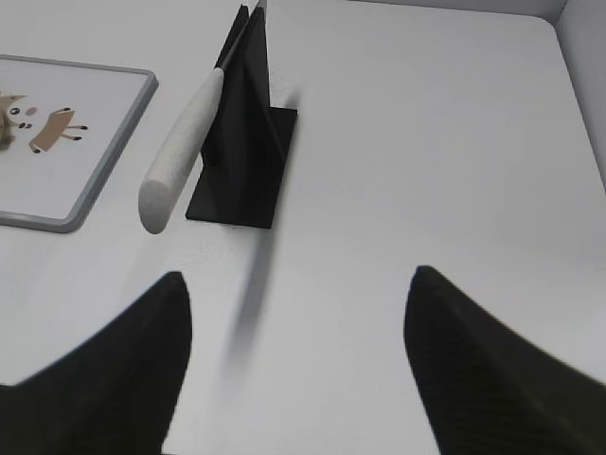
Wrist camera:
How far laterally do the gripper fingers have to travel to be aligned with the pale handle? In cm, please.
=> left by 7.3
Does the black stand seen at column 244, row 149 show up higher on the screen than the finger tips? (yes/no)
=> Yes
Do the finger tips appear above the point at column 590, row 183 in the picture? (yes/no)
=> No
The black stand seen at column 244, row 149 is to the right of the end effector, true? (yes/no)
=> No
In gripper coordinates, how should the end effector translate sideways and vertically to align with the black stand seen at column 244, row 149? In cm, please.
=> left by 4.4, then down by 4.7
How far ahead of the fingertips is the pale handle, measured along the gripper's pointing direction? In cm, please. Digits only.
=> 14.7
